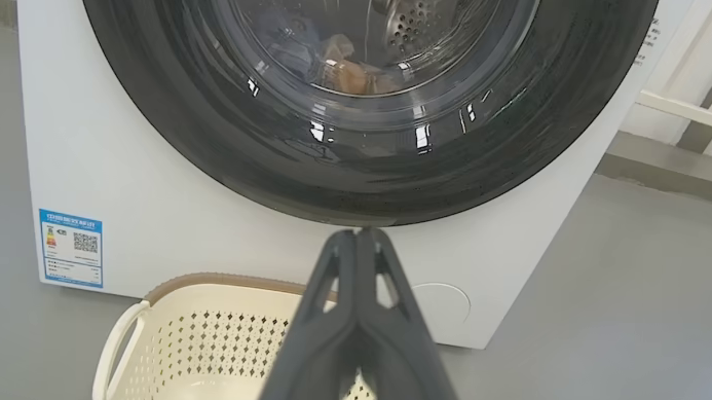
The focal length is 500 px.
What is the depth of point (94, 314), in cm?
56.0
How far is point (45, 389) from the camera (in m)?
0.472
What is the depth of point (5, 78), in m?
0.869
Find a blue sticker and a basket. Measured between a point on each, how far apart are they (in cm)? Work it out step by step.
Blue sticker: at (72, 234), depth ≈ 51.6 cm
Basket: at (182, 389), depth ≈ 51.6 cm
Gap in the image plane ≈ 19.9 cm
Depth gap = 51.6 − 51.6 = 0.0 cm
Distance = √(gap in the image plane² + depth gap²) = √(19.9² + 0.0²) = 19.9 cm
